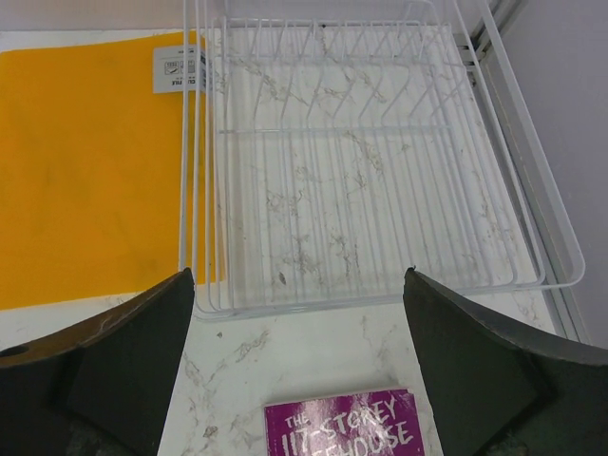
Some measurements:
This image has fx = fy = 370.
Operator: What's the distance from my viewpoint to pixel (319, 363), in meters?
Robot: roughly 0.350 meters
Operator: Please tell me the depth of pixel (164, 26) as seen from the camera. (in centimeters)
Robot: roughly 47.2 centimeters
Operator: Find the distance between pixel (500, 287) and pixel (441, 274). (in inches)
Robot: roughly 2.4 inches
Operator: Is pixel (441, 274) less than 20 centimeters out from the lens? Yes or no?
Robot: no
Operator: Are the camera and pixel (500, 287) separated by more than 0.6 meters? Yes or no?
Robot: no
